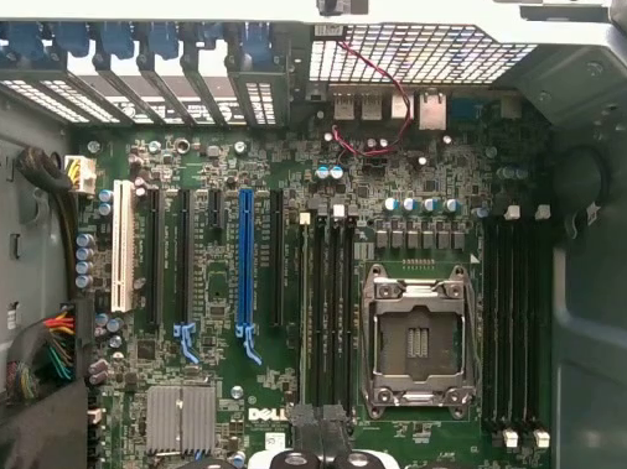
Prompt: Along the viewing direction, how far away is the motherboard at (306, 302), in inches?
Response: Close to 13.0 in.

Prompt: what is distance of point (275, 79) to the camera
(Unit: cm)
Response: 23.2 cm.

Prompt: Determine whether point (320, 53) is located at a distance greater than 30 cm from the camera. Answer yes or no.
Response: no

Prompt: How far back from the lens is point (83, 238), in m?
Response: About 0.319 m.

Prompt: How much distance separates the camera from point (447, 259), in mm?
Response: I'd say 336 mm.

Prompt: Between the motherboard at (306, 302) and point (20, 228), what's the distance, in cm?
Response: Approximately 18.0 cm.

